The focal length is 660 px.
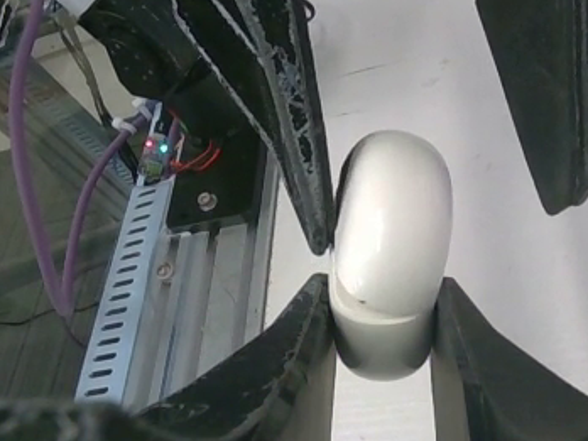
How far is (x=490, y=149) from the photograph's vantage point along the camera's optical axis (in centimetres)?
40.1

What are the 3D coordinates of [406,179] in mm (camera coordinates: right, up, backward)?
(21, 8, -123)

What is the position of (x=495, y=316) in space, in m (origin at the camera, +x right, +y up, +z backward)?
(0.107, -0.051, -0.340)

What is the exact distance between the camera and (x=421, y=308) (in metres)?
0.12

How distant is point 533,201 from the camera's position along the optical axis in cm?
36.7

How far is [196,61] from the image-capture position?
0.44m

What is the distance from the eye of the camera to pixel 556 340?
0.32 m

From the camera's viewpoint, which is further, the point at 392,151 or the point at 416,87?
the point at 416,87

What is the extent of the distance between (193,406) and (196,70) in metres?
0.39

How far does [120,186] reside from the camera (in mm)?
548

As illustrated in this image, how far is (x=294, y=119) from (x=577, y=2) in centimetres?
5.9

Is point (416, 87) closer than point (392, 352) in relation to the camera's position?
No

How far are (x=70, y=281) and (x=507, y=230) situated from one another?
0.31 meters

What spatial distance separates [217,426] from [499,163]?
0.35 meters

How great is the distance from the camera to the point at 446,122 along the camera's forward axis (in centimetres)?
42.8

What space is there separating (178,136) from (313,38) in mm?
135

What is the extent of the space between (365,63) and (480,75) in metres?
0.10

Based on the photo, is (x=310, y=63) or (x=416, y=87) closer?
(x=310, y=63)

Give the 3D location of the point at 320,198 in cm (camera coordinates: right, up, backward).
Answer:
(0.5, 0.4, -12.7)

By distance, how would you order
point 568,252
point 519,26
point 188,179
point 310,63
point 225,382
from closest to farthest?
1. point 225,382
2. point 310,63
3. point 519,26
4. point 568,252
5. point 188,179

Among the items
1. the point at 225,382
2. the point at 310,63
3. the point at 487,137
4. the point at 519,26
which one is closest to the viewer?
the point at 225,382

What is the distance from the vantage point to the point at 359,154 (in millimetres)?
131

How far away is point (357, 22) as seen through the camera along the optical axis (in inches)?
20.69
